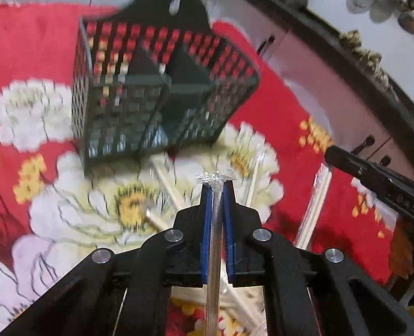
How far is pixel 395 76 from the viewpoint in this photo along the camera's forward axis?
685 millimetres

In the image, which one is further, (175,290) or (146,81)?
(175,290)

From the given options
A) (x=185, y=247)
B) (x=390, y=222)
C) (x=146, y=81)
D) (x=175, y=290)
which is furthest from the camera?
(x=390, y=222)

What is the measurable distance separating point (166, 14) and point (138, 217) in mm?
188

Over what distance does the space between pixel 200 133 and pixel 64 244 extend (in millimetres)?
186

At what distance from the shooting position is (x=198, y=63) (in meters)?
0.202

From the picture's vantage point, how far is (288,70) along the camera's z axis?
54.9cm

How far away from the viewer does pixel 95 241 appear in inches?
6.57

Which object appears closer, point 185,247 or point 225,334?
point 185,247

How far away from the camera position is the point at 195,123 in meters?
0.241

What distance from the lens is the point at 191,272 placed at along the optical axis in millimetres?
71

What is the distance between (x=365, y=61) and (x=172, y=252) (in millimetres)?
910

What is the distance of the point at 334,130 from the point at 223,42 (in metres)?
0.367

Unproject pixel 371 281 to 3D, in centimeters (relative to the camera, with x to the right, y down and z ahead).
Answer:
(5.0, 3.8, 5.2)

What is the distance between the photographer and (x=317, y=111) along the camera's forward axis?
501 millimetres

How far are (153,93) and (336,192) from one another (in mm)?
341

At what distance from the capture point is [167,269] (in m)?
0.071

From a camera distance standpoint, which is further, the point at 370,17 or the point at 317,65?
the point at 370,17

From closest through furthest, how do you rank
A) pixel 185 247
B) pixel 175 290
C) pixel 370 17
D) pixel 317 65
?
pixel 185 247
pixel 175 290
pixel 317 65
pixel 370 17

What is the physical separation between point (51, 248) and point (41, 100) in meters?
0.166

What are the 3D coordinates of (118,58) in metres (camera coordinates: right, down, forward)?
(-0.086, -0.103, 0.192)

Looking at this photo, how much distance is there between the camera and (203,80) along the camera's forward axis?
7.92 inches

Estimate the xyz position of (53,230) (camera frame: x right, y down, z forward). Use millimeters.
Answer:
(-123, 54, 153)
